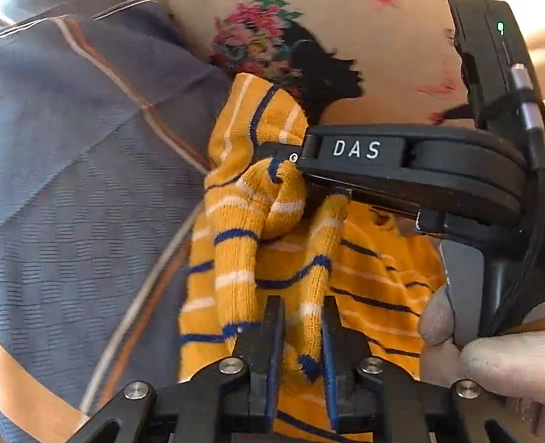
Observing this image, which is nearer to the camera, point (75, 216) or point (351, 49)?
point (75, 216)

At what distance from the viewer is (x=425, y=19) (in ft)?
0.634

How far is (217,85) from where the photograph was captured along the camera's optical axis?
28.4cm

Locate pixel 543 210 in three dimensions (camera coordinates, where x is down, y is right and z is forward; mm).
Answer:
(-3, 82, 68)

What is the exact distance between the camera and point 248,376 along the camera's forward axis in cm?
7.6

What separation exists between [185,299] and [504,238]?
0.160 meters

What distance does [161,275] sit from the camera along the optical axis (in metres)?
0.168

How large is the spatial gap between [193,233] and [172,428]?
0.134 metres

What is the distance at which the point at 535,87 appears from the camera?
0.075 metres

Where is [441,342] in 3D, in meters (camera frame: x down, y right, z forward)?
(0.051, 0.069, 0.108)

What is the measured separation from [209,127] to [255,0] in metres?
0.123

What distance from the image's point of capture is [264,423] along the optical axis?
65 millimetres

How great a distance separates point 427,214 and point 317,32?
19.7cm

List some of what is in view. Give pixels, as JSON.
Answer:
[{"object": "yellow striped sweater", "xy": [283, 258]}]

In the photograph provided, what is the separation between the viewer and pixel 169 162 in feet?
0.699

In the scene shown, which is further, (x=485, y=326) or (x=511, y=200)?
(x=485, y=326)

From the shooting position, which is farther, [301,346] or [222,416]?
[301,346]

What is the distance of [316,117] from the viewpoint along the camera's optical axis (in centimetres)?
30.7
